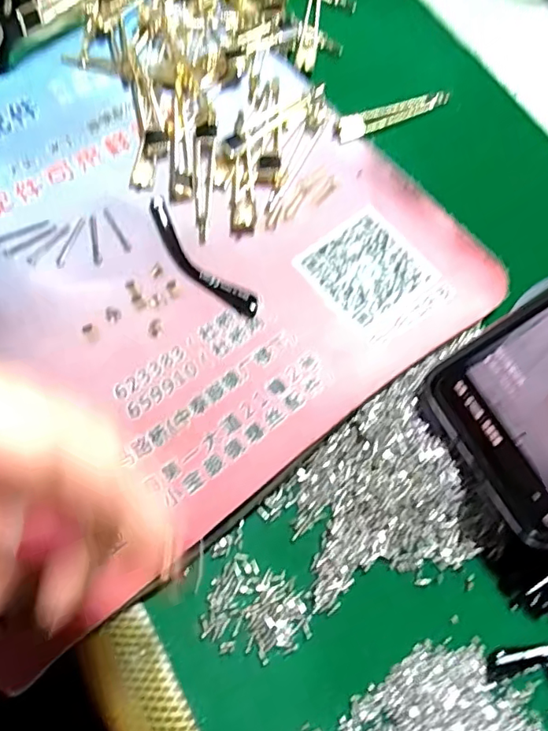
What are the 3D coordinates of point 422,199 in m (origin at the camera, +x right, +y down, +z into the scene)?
(0.071, -0.079, 0.262)

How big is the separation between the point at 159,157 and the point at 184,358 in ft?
0.343

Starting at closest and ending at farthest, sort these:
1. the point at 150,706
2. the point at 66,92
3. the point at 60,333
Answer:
the point at 150,706
the point at 60,333
the point at 66,92

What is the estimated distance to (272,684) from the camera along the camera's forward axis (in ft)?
0.671

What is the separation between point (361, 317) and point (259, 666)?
147 mm

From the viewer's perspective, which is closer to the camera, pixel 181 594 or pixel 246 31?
pixel 181 594

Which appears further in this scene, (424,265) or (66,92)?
(66,92)

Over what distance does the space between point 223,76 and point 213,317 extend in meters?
0.133

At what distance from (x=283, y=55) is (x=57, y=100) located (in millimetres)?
120

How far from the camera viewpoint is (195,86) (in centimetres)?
28.3

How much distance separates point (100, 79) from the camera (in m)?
0.285

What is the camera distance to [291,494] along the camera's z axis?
8.87 inches

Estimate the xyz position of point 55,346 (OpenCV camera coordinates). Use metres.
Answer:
(-0.094, -0.008, 0.237)

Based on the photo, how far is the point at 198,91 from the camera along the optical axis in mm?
282

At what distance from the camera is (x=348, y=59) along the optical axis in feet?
0.965

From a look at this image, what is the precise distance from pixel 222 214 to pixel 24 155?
0.102 meters

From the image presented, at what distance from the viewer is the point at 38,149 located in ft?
0.884

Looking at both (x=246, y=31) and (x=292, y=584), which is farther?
(x=246, y=31)

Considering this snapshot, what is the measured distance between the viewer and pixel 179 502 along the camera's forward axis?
21.9cm

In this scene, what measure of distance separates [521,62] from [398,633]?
0.300 metres

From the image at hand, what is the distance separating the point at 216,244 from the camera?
0.854ft

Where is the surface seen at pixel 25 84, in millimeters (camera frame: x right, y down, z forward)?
(-127, -143, 279)

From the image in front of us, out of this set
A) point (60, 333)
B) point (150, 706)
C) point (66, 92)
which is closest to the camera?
point (150, 706)
